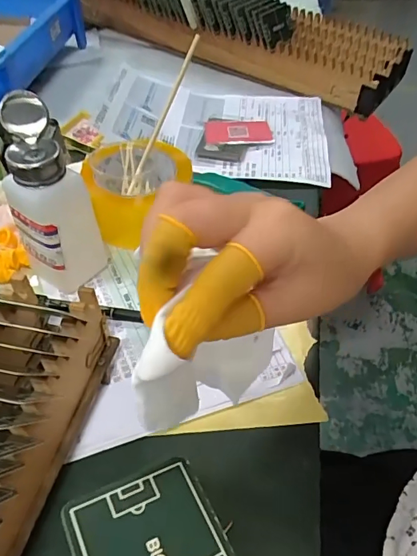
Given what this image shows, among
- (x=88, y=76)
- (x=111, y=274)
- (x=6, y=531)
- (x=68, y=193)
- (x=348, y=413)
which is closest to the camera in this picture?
(x=6, y=531)

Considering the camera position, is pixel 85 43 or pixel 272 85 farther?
pixel 85 43

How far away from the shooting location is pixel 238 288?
191 millimetres

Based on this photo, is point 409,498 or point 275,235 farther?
point 409,498

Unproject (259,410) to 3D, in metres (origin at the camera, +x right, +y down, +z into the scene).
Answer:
(0.038, 0.100, 0.327)

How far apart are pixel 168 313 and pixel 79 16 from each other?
0.729 metres

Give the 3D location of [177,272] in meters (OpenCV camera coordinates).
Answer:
(-0.013, -0.002, 0.192)

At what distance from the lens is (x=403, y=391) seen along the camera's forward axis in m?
1.145

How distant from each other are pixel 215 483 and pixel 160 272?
0.581 feet

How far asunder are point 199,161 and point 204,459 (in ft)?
1.211

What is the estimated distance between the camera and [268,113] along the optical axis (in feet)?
2.021

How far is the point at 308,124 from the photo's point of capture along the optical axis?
59.7cm

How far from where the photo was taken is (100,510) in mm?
170

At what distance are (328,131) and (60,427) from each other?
561mm

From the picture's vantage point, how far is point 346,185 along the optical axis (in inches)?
20.96

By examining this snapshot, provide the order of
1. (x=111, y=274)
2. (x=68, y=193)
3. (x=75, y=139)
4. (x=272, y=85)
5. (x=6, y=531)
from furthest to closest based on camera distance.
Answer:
(x=272, y=85), (x=75, y=139), (x=111, y=274), (x=68, y=193), (x=6, y=531)

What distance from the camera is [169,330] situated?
182 millimetres

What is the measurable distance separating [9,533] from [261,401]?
18.2 centimetres

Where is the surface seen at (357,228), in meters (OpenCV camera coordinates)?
(0.095, -0.031, 0.279)

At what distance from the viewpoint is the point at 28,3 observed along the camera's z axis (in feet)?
2.368

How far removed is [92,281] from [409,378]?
3.387ft

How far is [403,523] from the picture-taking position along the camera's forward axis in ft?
1.205

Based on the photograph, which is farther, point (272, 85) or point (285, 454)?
point (272, 85)
